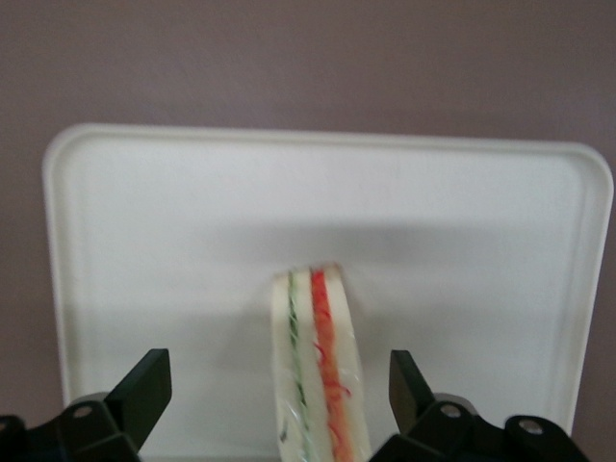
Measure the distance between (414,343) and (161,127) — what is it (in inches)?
9.32

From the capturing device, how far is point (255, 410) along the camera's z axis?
28.6cm

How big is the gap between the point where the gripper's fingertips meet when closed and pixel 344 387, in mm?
52

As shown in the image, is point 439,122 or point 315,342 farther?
point 439,122

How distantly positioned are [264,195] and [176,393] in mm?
165

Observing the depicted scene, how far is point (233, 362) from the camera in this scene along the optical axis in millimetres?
279

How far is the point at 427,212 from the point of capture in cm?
26.3

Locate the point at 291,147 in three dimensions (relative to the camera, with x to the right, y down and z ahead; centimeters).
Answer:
(-1.3, -6.0, 25.3)

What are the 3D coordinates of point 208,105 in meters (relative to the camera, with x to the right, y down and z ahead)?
(-0.068, -0.087, 0.247)

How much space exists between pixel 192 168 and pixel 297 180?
72 mm

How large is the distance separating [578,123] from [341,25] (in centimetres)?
17.7

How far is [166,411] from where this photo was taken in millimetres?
285

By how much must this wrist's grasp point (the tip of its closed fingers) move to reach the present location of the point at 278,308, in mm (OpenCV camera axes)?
(-8, -7, 72)

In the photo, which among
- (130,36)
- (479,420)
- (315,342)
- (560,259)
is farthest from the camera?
(560,259)

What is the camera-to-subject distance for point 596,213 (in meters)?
0.27

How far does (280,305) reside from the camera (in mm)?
236

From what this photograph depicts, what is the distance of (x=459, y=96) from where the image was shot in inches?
9.91

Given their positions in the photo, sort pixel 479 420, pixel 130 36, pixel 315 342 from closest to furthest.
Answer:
pixel 479 420 → pixel 315 342 → pixel 130 36

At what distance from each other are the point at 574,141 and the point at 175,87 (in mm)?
276

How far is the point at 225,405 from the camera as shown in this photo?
285 millimetres

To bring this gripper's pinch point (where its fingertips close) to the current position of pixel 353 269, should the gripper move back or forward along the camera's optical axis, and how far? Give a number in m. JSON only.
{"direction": "forward", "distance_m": 0.105}

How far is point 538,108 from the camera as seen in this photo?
10.03 inches

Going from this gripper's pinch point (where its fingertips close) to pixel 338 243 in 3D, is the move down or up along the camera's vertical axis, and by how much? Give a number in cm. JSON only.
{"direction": "up", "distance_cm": 4.7}

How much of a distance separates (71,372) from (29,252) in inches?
3.69

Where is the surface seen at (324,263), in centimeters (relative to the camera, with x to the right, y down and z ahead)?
(1.0, 1.9, 26.7)

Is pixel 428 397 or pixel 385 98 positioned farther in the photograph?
pixel 385 98

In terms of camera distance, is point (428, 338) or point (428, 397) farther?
point (428, 338)
